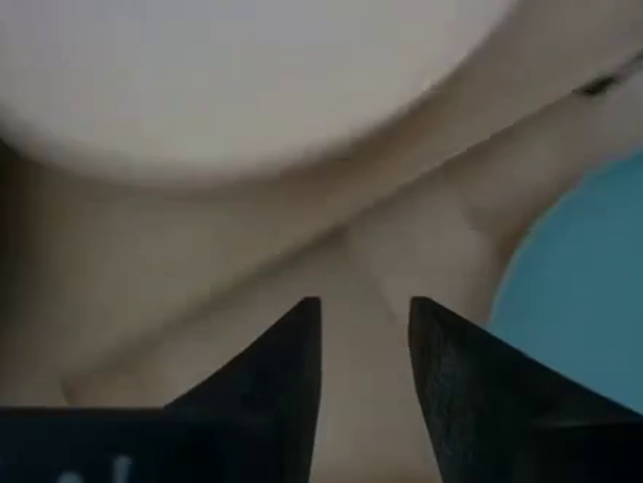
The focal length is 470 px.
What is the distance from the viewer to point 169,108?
137 millimetres

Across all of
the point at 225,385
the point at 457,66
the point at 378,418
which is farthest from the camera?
the point at 378,418

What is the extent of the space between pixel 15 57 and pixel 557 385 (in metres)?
0.159

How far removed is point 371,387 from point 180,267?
9.0cm

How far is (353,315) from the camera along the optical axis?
19.3 centimetres

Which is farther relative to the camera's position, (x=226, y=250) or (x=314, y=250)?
(x=314, y=250)

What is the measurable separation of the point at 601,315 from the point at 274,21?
16.3 centimetres

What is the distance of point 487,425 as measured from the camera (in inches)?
2.64

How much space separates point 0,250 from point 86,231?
0.033 m

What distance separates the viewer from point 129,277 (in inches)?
6.25

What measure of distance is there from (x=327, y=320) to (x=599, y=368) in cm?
11.0

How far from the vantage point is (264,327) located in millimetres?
196

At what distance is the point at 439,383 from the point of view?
8.5cm

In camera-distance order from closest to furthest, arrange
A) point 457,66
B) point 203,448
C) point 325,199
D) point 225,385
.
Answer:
point 203,448
point 225,385
point 457,66
point 325,199

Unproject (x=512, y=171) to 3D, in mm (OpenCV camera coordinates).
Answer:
(78, -29, 190)

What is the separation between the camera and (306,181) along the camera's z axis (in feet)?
0.503

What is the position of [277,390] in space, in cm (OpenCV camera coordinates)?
(-0.6, 2.0, 6.4)

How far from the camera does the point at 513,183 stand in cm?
19.0

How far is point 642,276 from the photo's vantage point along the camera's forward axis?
0.603 ft

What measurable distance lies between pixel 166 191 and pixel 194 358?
76 millimetres

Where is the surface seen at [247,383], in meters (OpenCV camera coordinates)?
(-0.010, 0.020, 0.066)

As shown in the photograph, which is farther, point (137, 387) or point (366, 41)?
point (137, 387)
